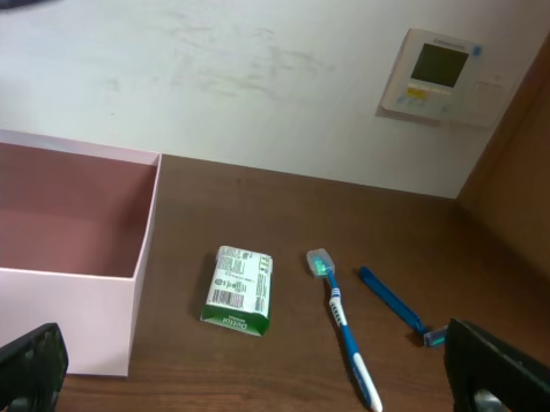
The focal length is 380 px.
Moving the box at <21, 283> over to the wall thermostat requires a horizontal shift in the frame to the right.
Considering only the image's vertical axis, the way the box at <21, 283> lies from the wall thermostat is down.
the depth move for the wall thermostat to reach the box at <21, 283>, relative to the camera, is closer
